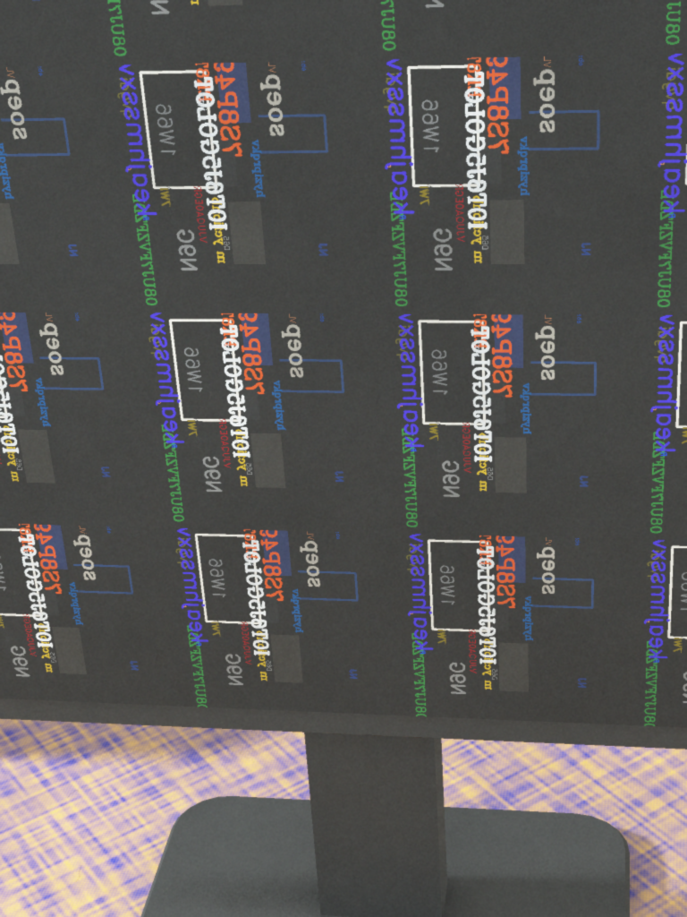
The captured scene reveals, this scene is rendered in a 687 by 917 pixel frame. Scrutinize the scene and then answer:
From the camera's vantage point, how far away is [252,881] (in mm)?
776

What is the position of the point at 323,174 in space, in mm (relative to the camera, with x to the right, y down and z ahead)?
(-7, -97, 574)

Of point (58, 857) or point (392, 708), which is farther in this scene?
point (58, 857)

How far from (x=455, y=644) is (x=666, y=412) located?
0.130m

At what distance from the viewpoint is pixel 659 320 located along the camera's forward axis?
58.1cm

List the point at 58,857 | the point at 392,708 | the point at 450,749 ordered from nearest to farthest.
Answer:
the point at 392,708 → the point at 58,857 → the point at 450,749

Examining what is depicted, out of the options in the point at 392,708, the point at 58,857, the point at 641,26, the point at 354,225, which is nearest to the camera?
the point at 641,26

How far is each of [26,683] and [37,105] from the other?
0.824 feet

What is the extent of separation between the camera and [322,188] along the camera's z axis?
0.576 meters

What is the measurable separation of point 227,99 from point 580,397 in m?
0.163

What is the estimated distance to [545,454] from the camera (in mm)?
613

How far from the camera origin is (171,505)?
2.127 feet

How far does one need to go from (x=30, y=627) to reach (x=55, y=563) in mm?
35

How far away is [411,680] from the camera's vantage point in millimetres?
672

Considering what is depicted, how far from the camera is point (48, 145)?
1.915 ft

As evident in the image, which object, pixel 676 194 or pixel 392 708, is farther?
pixel 392 708

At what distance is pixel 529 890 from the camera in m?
0.760

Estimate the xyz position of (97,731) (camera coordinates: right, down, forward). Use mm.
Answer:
(-132, 146, 900)

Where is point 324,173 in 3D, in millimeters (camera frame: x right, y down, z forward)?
(-7, -98, 574)

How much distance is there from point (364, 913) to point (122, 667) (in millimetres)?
166

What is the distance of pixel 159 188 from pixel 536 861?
1.225 feet

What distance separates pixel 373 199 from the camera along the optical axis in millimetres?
575
